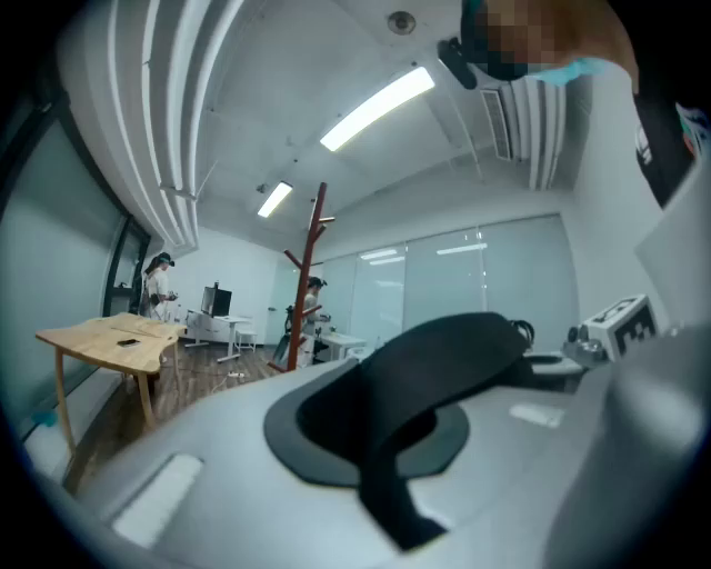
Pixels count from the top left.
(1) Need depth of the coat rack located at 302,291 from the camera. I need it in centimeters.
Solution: Maybe 62.0 cm.
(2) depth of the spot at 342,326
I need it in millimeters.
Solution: 3308 mm, roughly.
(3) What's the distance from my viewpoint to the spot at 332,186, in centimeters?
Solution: 305.1 cm or so.
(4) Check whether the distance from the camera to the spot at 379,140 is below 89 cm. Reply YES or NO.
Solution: NO
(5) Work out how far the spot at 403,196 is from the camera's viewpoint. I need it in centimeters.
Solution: It's 301.7 cm away.
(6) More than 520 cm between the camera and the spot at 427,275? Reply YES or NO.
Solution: NO
